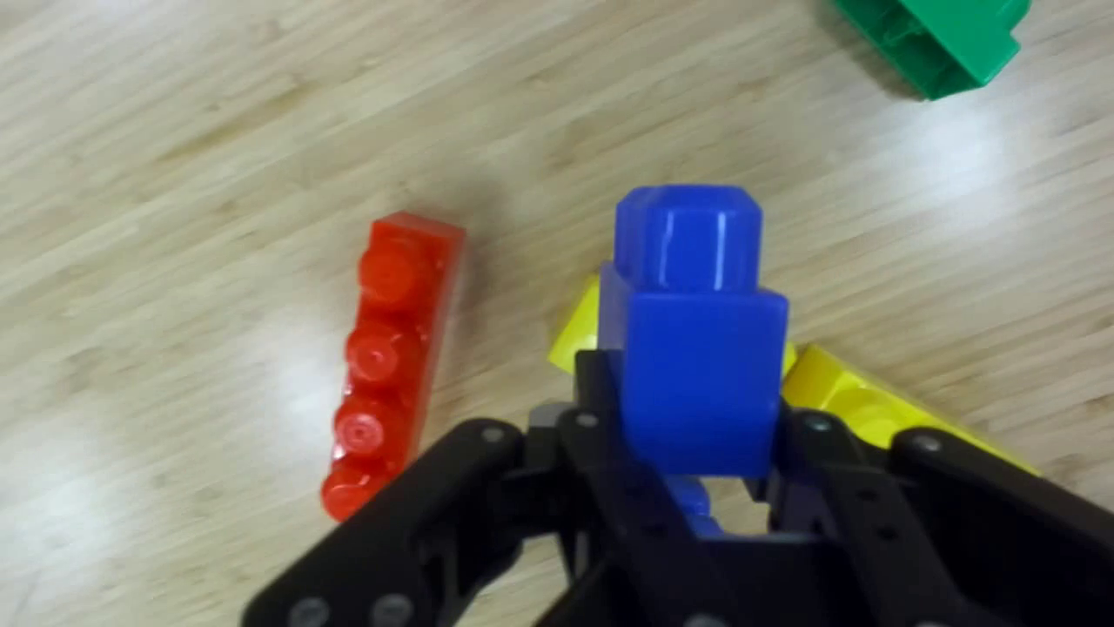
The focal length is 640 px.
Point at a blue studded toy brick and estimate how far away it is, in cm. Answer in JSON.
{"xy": [690, 319], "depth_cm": 12.9}
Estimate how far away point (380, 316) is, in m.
0.242
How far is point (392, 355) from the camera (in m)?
0.237
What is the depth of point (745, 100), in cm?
25.8
